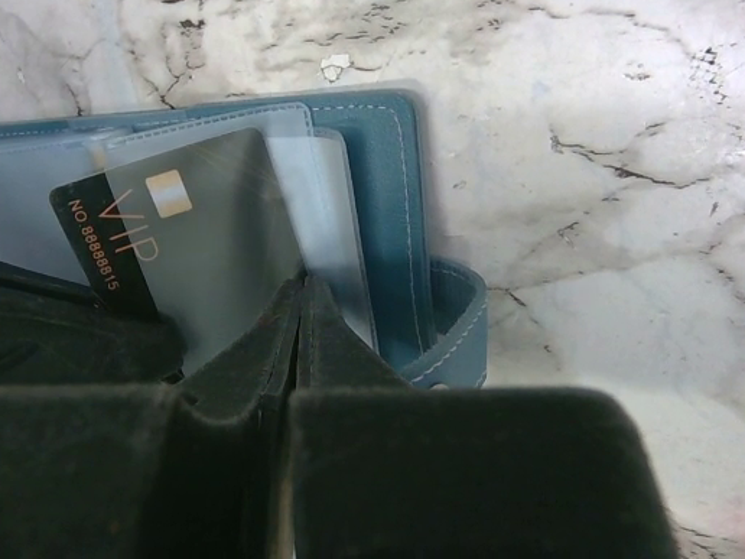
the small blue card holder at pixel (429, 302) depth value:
13.8 centimeters
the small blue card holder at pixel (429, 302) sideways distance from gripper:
right 3.0 centimeters
